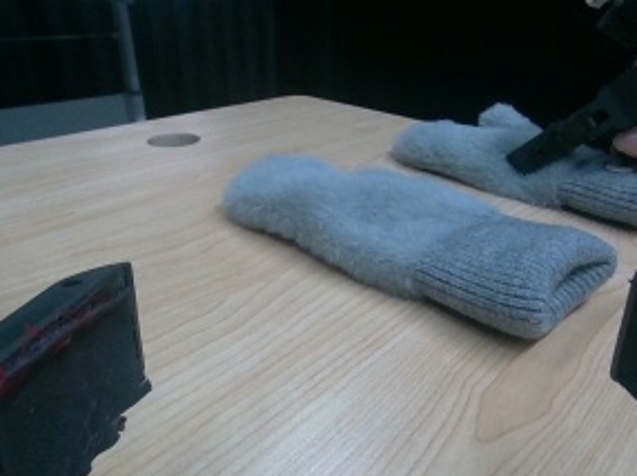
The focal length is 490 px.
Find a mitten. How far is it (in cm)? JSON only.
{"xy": [419, 239], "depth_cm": 24.1}
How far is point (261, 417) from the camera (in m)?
0.171
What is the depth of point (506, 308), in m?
0.200
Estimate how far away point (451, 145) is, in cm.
38.9
